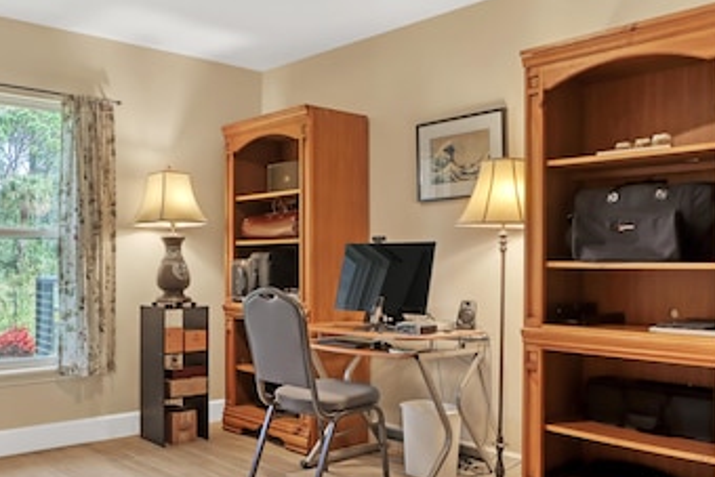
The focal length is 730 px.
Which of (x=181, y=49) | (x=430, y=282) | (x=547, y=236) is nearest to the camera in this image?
(x=547, y=236)

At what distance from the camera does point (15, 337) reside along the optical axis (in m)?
4.22

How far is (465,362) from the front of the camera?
4.11 m

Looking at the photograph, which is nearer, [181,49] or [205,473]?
[205,473]

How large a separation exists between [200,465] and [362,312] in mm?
1241

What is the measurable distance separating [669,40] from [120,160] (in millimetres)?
3225

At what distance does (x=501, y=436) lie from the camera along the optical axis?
3832mm

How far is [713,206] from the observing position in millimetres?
2940

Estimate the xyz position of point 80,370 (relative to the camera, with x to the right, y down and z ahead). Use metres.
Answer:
(-1.68, 0.80, 4.28)

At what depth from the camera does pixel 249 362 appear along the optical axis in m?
4.87

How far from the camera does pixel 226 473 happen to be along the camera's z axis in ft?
12.5

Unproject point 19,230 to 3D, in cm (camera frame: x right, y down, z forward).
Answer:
(-203, -5, 422)

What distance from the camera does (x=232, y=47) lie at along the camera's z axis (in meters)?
4.86

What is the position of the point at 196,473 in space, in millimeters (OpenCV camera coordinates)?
(-859, 1251, 3796)

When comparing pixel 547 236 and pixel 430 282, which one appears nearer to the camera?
pixel 547 236

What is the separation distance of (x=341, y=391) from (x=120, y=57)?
2.70 meters

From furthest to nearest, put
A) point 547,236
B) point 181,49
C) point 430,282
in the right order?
1. point 181,49
2. point 430,282
3. point 547,236

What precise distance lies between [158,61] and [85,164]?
96 centimetres

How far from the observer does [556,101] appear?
336 cm

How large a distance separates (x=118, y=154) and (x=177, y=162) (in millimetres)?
444

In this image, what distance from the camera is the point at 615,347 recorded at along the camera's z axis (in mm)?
3002

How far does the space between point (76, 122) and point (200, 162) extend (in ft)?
3.23
